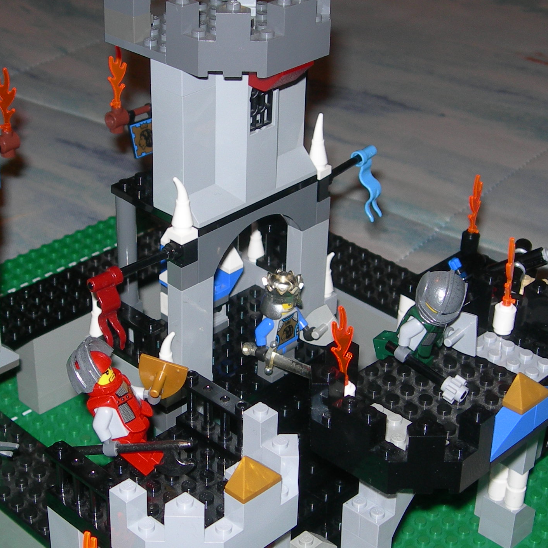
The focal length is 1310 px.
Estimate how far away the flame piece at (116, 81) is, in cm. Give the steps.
Edge pixels: (118, 46), (113, 110)
Actual size ≈ 2.7 cm
Size in the image = √((118 - 113)² + (110 - 46)²) = 64 px
Depth = focal length · actual size / size in the image = 1310 · 2.7 / 64 = 55.3 cm
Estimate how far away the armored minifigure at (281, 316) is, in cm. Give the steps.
Edge pixels: (290, 271), (278, 352)
Actual size ≈ 3.2 cm
Size in the image = √((290 - 278)² + (352 - 271)²) = 82 px
Depth = focal length · actual size / size in the image = 1310 · 3.2 / 82 = 51.1 cm
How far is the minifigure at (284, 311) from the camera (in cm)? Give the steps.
Edge pixels: (290, 271), (278, 351)
Actual size ≈ 3.2 cm
Size in the image = √((290 - 278)² + (351 - 271)²) = 81 px
Depth = focal length · actual size / size in the image = 1310 · 3.2 / 81 = 51.8 cm
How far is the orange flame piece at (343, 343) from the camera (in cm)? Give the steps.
Edge pixels: (344, 309), (344, 384)
Actual size ≈ 2.5 cm
Size in the image = 384 - 309 = 75 px
Depth = focal length · actual size / size in the image = 1310 · 2.5 / 75 = 43.7 cm
